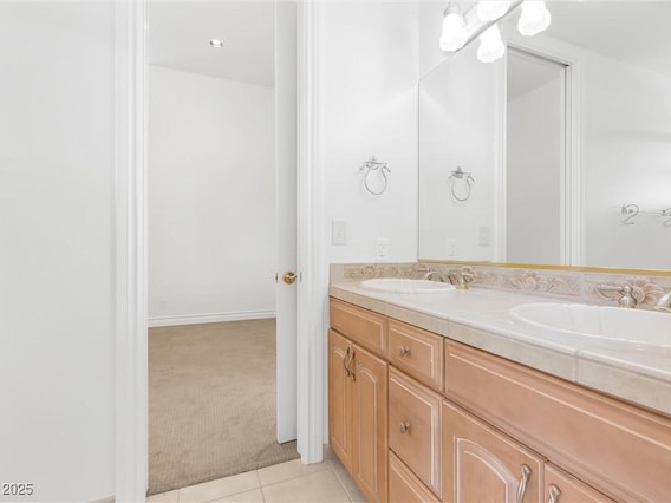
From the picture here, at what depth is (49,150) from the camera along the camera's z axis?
4.35 ft

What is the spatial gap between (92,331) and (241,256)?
329cm

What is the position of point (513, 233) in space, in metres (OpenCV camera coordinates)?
(0.76, -0.08, 1.42)

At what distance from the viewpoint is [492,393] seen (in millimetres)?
718

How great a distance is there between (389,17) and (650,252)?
1.68 metres

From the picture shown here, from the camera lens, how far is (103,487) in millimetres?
1396

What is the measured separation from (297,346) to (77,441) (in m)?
0.96

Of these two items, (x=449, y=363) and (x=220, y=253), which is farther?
(x=220, y=253)

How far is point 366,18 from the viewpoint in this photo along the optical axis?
177 centimetres

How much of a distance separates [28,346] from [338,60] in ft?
6.01

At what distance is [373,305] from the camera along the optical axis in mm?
1222

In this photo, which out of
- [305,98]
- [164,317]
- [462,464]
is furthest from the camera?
[164,317]

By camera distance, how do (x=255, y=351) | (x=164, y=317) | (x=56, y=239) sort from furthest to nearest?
(x=164, y=317) → (x=255, y=351) → (x=56, y=239)

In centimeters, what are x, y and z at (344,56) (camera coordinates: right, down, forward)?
(5, -101, 172)

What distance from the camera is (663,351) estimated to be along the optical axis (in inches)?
20.3

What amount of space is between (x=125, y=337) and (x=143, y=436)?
43 cm

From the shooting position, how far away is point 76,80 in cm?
135

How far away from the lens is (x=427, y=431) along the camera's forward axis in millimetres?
934

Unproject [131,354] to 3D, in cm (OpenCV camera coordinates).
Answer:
(-84, 43, 141)

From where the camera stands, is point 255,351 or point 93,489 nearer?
point 93,489

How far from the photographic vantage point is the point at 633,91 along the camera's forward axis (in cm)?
99

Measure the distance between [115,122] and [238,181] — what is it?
3.30 m

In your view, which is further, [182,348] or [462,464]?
[182,348]
